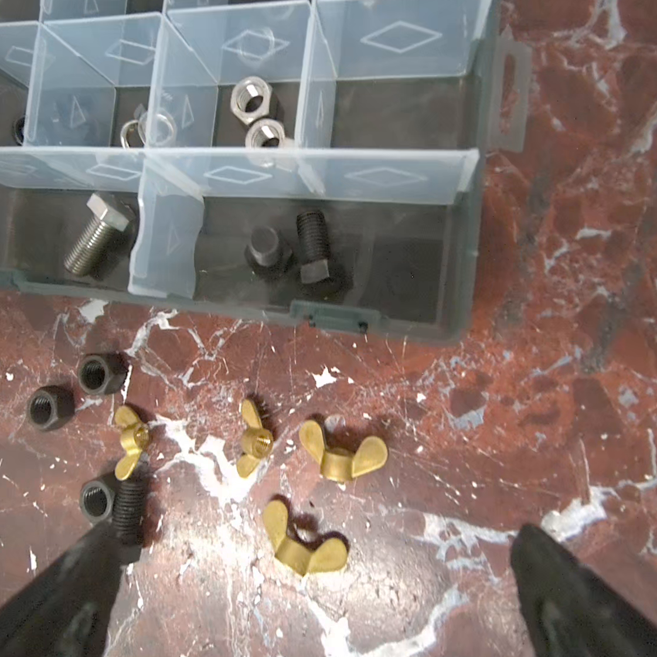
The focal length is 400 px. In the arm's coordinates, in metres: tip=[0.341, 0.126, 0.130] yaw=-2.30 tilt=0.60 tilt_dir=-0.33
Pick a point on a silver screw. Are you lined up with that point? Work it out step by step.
Silver screw: pixel (108, 222)
Where the gripper would land if it went straight down: (362, 442)
Offset right in the picture ≈ -0.144 m
Offset up in the picture ≈ 0.113 m
Picture right, in the arm's axes = (cos(yaw), sin(yaw)) = (cos(-2.30), sin(-2.30)) = (-0.666, -0.746)
Picture up, in the arm's axes = (-sin(yaw), cos(yaw)) = (0.746, -0.666)
Move = offset right * picture right + offset up * picture up = -0.144 * (-0.666, -0.746) + 0.113 * (0.746, -0.666) = (0.180, 0.032) m
New position = tip + move = (0.341, 0.126) + (0.180, 0.032) = (0.521, 0.158) m
Length of the move = sqrt(0.180^2 + 0.032^2) = 0.183 m
Lined up (within 0.02 m)? 0.183 >= 0.02, so no
